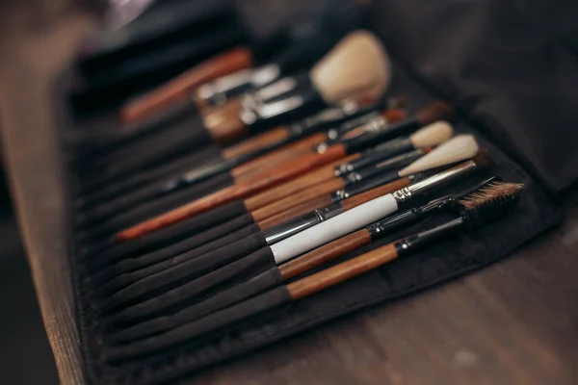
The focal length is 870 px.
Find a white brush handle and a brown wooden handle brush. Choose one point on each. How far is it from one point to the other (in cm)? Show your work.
White brush handle: pixel (334, 228), depth ≈ 33.2 cm
Brown wooden handle brush: pixel (283, 174), depth ≈ 36.4 cm
Difference across the image ≈ 2.9 cm
Depth difference = 36.4 - 33.2 = 3.2 cm
Straight-line distance = sqrt(difference across the image^2 + depth difference^2) = sqrt(2.9^2 + 3.2^2) = 4.3 cm
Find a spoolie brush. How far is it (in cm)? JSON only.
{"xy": [307, 286], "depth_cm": 32.0}
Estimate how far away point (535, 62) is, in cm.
37.3
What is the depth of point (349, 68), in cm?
40.6
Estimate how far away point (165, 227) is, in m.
0.358
